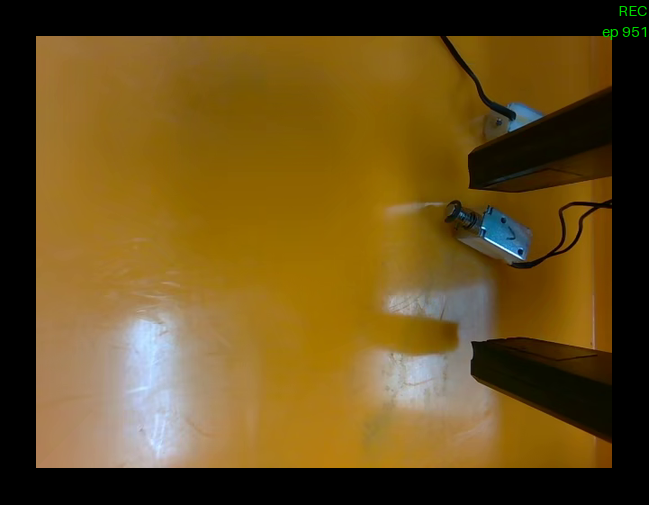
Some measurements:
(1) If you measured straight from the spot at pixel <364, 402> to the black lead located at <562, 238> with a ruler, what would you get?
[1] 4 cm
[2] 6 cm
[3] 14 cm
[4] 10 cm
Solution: 4
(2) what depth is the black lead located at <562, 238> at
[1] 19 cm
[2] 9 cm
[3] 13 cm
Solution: 3
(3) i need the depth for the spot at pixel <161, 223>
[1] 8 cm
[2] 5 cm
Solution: 1
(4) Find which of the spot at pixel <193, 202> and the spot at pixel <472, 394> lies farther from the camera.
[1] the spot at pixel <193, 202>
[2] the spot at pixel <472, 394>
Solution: 2
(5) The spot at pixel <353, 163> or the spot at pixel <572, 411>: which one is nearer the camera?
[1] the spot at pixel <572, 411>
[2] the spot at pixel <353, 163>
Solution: 1
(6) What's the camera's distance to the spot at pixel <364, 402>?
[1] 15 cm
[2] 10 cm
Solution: 2
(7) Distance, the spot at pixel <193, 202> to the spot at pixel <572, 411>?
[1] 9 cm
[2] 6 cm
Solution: 1
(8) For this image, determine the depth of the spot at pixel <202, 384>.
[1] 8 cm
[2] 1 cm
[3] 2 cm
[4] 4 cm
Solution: 1
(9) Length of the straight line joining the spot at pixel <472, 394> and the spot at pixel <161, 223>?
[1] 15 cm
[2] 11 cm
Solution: 2
